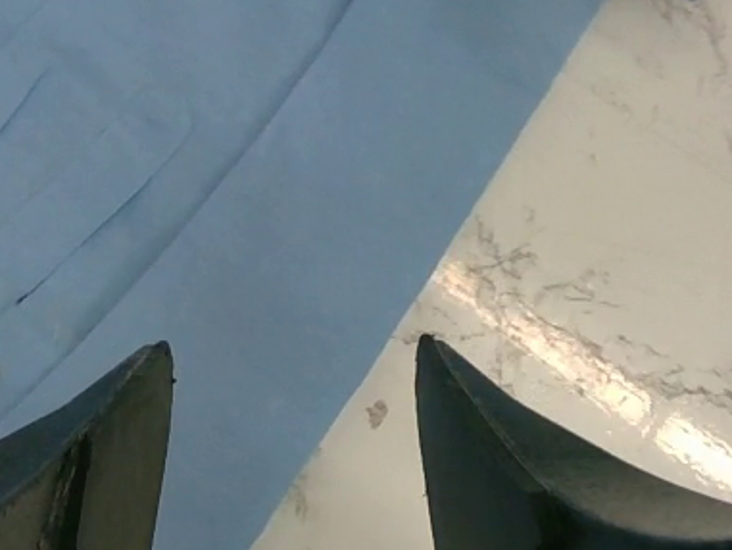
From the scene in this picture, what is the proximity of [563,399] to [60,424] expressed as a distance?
244mm

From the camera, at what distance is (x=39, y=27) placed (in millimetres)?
310

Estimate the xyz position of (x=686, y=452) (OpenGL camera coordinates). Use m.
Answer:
(0.127, -0.071, -0.312)

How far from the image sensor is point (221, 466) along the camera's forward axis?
288mm

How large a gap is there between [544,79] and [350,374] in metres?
0.152

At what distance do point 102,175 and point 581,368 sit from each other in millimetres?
211

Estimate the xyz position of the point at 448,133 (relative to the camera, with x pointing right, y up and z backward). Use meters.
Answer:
(0.034, 0.059, -0.320)

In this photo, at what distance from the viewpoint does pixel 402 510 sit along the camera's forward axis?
11.62 inches

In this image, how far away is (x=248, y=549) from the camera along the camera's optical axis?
283 mm

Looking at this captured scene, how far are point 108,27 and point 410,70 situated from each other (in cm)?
13.1

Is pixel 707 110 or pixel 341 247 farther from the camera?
pixel 707 110

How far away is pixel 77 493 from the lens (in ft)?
0.275

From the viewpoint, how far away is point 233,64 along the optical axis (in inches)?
12.57

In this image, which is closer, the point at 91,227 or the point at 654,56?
the point at 91,227

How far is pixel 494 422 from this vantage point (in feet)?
0.339

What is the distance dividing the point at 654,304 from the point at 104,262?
0.741 feet

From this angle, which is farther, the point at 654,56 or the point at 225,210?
the point at 654,56

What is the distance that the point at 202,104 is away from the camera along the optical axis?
315 mm

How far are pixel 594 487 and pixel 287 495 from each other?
0.743 feet

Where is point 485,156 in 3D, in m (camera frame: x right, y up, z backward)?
(0.049, 0.050, -0.322)

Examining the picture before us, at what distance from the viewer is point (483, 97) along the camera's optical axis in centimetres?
32.5
